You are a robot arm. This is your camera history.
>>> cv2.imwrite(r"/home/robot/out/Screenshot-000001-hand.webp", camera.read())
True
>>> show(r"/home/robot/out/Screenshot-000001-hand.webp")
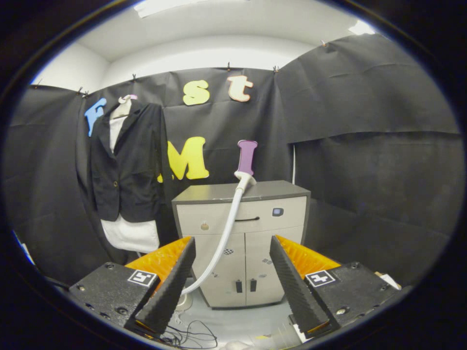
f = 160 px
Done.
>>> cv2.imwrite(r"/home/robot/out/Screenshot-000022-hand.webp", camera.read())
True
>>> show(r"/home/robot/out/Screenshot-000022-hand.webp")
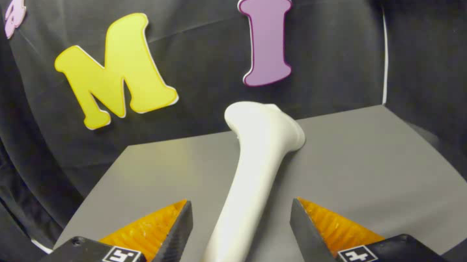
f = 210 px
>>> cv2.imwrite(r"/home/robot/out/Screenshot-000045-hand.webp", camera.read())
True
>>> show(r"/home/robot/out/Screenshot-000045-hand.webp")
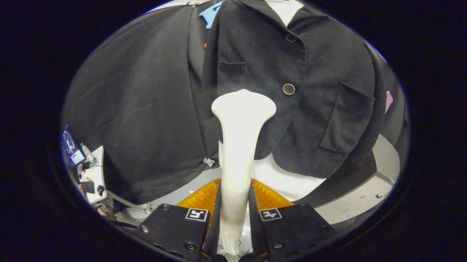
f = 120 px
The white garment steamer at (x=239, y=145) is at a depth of 13.4 cm.
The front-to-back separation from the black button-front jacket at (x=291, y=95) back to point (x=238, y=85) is 4.4 cm.
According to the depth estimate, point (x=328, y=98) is 14.2 cm from the camera.
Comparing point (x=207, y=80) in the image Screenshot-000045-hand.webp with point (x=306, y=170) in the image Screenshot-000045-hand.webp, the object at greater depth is point (x=207, y=80) in the image Screenshot-000045-hand.webp.
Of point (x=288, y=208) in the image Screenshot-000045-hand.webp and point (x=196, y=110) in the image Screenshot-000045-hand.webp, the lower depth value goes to point (x=288, y=208) in the image Screenshot-000045-hand.webp.
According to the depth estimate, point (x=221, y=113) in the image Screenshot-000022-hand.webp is 58.8 cm from the camera.
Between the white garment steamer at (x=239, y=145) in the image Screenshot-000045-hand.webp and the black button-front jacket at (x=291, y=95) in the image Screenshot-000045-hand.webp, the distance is 13.6 cm.
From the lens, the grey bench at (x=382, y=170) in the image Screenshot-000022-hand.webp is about 16.6 cm away.
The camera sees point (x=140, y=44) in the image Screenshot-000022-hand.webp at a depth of 46.6 cm.
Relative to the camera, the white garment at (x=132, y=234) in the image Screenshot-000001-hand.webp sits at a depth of 54.9 cm.
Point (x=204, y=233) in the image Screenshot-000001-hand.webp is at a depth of 54.0 cm.
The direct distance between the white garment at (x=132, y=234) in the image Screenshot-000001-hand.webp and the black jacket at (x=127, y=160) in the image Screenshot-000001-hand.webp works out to 38.0 cm.
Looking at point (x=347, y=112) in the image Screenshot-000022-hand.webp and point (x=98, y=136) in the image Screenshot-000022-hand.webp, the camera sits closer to point (x=347, y=112) in the image Screenshot-000022-hand.webp.
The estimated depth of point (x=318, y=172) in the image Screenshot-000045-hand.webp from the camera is 19.9 cm.
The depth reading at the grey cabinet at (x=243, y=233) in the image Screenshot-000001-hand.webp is 54.8 cm.
